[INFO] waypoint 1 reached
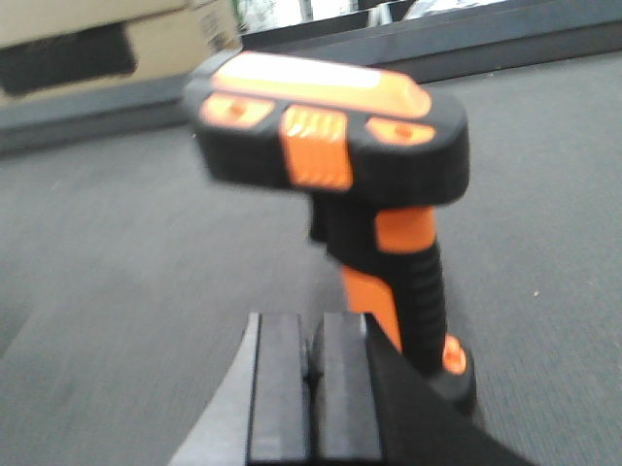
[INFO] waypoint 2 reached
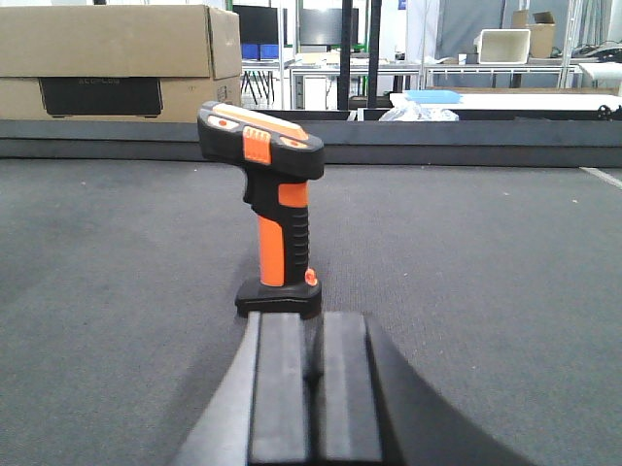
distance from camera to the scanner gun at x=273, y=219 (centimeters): 41
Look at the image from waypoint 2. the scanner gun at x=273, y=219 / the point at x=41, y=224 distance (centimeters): 43
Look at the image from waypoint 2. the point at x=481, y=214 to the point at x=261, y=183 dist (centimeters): 40
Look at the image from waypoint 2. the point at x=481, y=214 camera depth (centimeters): 68
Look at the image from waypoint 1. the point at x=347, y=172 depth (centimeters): 17
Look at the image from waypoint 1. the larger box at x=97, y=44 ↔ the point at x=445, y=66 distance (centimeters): 52
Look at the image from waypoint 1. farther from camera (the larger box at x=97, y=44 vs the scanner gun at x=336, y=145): larger box
